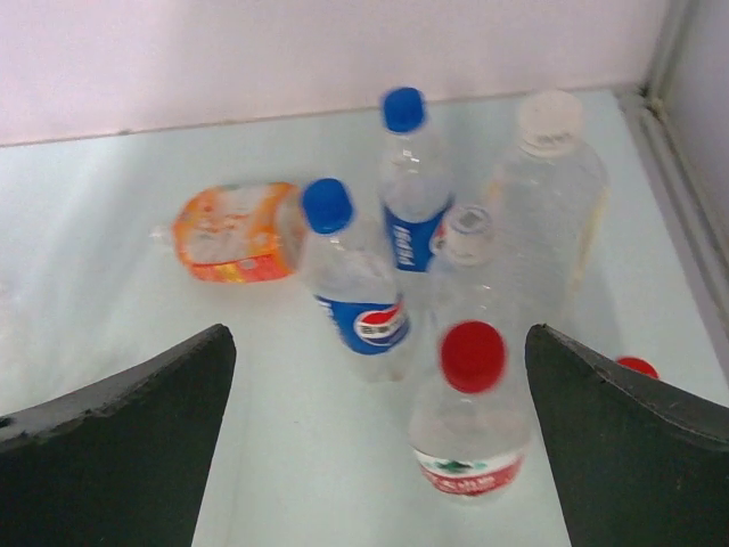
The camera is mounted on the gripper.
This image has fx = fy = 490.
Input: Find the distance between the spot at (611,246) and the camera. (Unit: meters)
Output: Approximately 0.509 m.
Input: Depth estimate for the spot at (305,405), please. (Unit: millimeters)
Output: Approximately 465 mm.
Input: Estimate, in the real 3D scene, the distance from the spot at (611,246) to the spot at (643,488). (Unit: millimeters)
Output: Approximately 485 mm.
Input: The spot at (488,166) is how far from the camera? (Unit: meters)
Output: Approximately 0.606 m.
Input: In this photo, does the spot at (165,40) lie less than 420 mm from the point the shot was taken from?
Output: No.
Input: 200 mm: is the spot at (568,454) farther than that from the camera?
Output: No.
